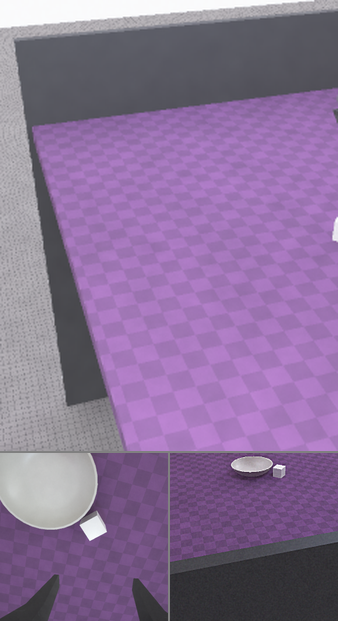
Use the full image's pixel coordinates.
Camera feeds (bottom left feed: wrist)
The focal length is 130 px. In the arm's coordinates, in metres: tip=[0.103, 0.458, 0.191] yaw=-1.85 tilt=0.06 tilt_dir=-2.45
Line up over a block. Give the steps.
Block: at (93, 525)
Where the gripper would land: (94, 526)
Error right in the picture ~ -0.003 m
Error up in the picture ~ 0.002 m
Picture right, in the arm's axes = (cos(yaw), sin(yaw)) = (cos(-1.85), sin(-1.85)) = (-0.276, -0.961)
Picture up, in the arm's axes = (-sin(yaw), cos(yaw)) = (0.961, -0.276)
Move = error right * picture right + error up * picture up = -0.003 * (-0.276, -0.961) + 0.002 * (0.961, -0.276) = (0.003, 0.002) m
New position = tip + move = (0.103, 0.458) + (0.003, 0.002) = (0.106, 0.460) m
Length of the move = sqrt(0.003**2 + 0.002**2) = 0.004 m
Lined up before moving (within 0.02 m)? 0.004 < 0.02, so yes
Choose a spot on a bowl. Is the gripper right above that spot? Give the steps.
Bowl: at (44, 475)
Where the gripper would land: (94, 526)
Error right in the picture ~ -0.078 m
Error up in the picture ~ 0.072 m
Picture right, in the arm's axes = (cos(yaw), sin(yaw)) = (cos(-1.85), sin(-1.85)) = (-0.276, -0.961)
Picture up, in the arm's axes = (-sin(yaw), cos(yaw)) = (0.961, -0.276)
Move = error right * picture right + error up * picture up = -0.078 * (-0.276, -0.961) + 0.072 * (0.961, -0.276) = (0.091, 0.055) m
New position = tip + move = (0.103, 0.458) + (0.091, 0.055) = (0.194, 0.513) m
Length of the move = sqrt(0.091**2 + 0.055**2) = 0.106 m
Lined up (within 0.02 m)? 0.106 >= 0.02, so no
